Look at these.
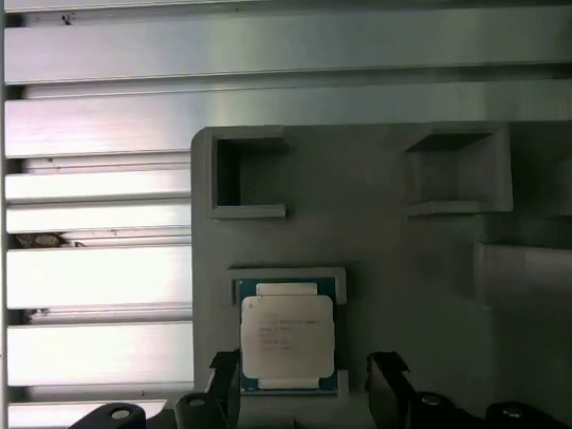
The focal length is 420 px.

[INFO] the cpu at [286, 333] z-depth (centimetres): 19.5
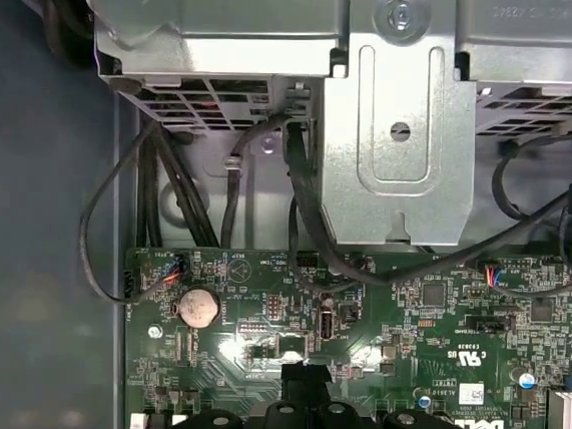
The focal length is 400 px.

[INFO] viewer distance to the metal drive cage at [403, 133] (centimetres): 12.7
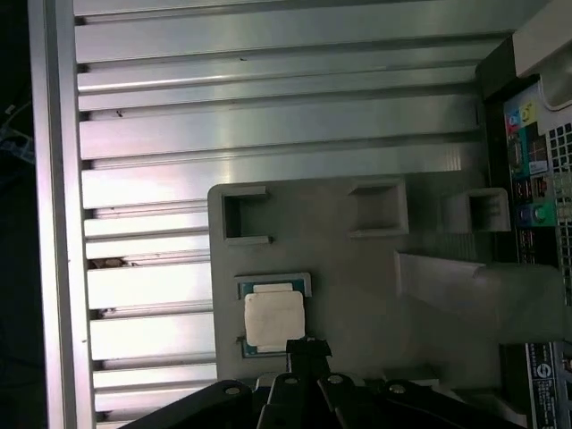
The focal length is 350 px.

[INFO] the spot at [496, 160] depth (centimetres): 26.3
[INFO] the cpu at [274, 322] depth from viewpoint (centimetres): 25.5
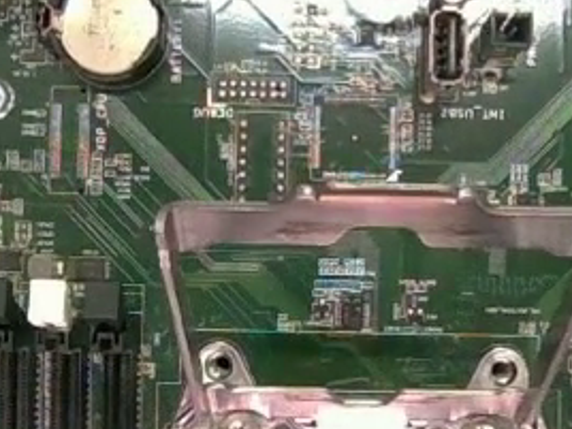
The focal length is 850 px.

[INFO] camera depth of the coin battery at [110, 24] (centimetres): 16.8
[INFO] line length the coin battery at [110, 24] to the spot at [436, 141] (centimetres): 6.8
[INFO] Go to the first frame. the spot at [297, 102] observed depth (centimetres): 21.7
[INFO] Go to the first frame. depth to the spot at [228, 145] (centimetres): 18.7
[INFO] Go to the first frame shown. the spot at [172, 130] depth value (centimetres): 21.7
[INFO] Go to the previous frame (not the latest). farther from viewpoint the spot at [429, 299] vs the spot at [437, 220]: spot at [437, 220]
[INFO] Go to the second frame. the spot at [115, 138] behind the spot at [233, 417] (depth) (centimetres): 9.4
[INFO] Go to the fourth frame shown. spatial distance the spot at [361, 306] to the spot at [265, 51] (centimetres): 5.5
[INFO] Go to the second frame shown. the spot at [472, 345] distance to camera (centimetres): 20.9
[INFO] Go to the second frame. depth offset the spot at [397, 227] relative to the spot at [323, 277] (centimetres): -8.3
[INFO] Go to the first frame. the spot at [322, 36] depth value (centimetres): 21.8
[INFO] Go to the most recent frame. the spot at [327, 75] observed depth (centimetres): 17.2
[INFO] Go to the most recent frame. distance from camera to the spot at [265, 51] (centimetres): 17.3
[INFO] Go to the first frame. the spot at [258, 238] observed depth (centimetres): 21.0
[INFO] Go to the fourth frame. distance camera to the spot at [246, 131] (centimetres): 17.2
